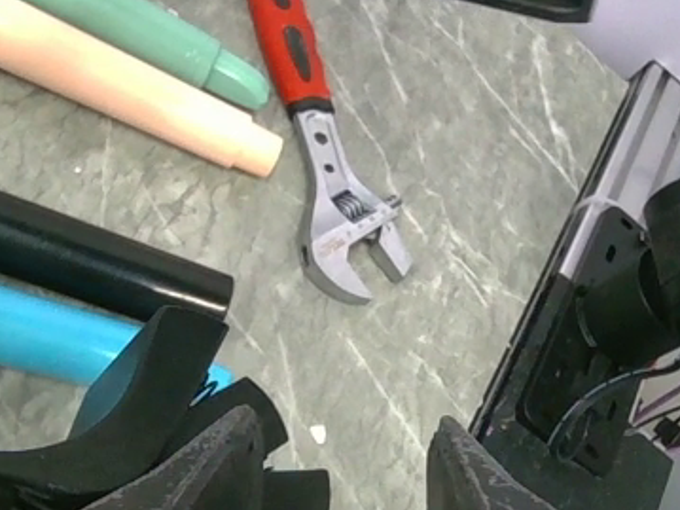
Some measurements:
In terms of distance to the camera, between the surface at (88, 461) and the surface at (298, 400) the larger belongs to the surface at (298, 400).
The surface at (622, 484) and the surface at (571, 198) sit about eight inches from each other.
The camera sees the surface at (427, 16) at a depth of twenty-four inches.
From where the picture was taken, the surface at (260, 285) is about seventeen inches away.
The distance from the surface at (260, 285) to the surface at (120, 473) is twelve inches.
